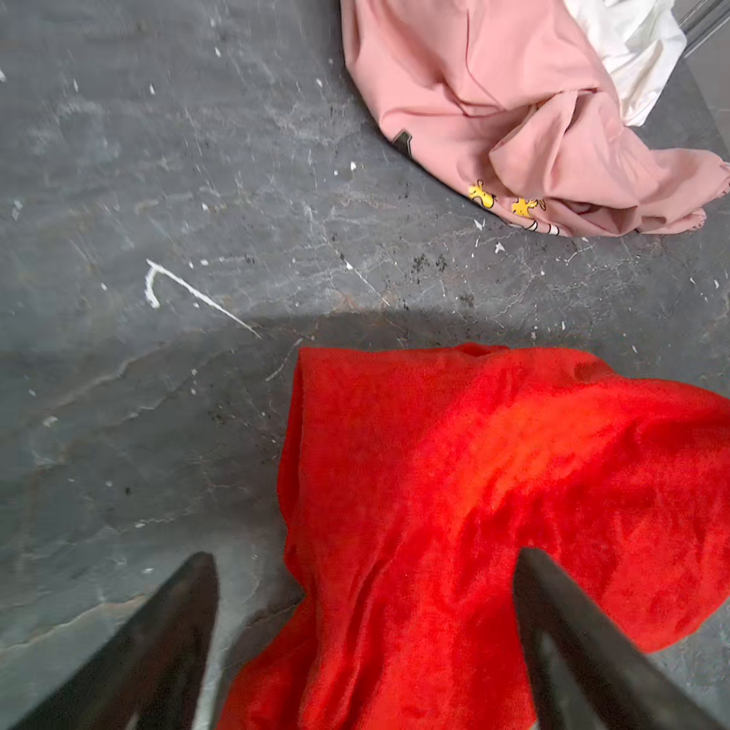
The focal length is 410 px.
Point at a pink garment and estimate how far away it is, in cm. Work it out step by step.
Location: (483, 82)
Endpoints: (450, 187), (588, 42)
Size in the image = sqrt((588 - 450)^2 + (187 - 42)^2) = 200 px
Real size: about 15.5 cm
Depth = focal length * real size / size in the image = 410 * 15.5 / 200 = 31.8 cm
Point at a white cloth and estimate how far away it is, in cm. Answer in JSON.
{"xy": [633, 28], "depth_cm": 39.2}
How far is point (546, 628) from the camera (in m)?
0.073
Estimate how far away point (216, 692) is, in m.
0.179
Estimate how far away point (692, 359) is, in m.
0.401
